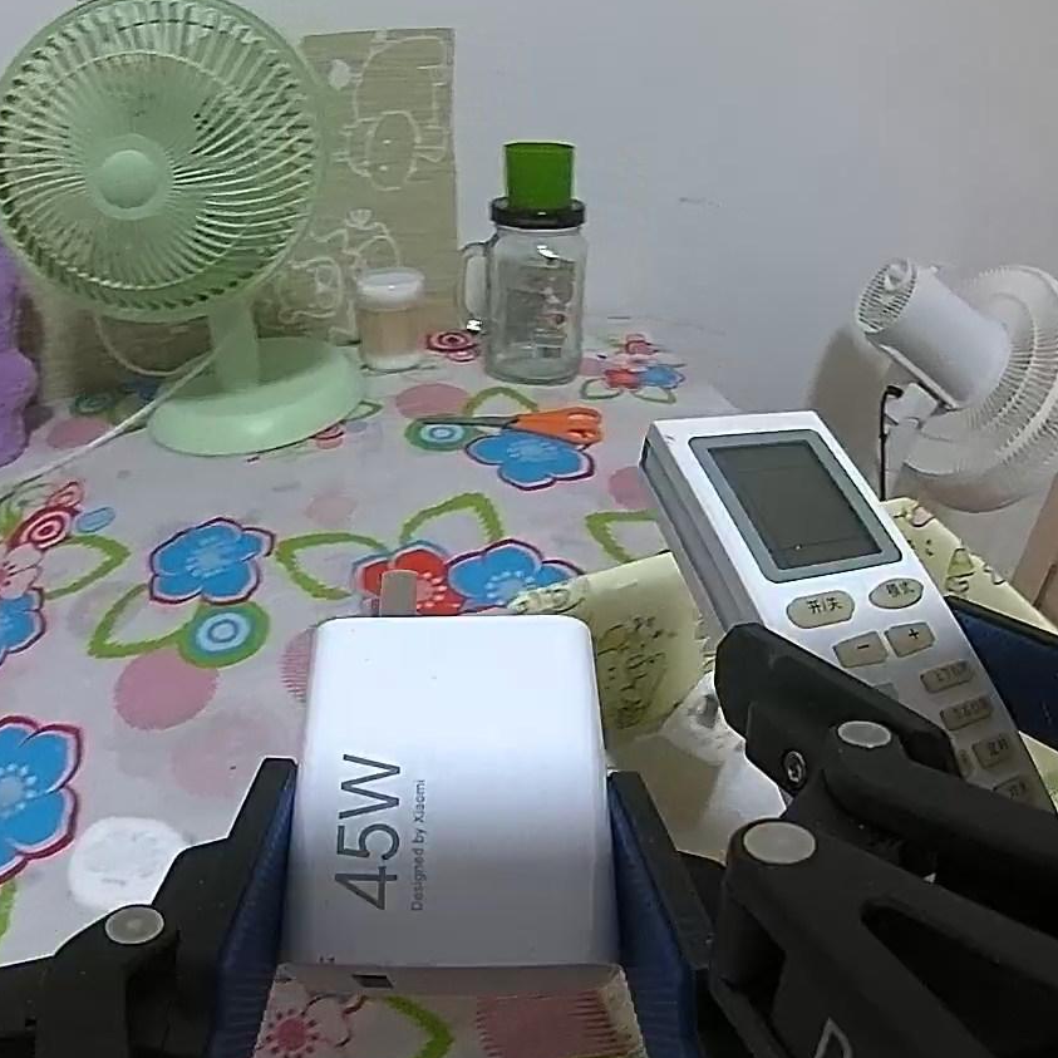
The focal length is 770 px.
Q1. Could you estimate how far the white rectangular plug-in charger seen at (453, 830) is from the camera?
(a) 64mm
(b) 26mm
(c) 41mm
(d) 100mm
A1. (d) 100mm

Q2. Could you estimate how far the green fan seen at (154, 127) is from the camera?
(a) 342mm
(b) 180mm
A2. (a) 342mm

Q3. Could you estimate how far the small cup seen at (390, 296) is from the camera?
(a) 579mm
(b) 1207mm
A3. (a) 579mm

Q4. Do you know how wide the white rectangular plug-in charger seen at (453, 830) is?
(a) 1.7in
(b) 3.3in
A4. (a) 1.7in

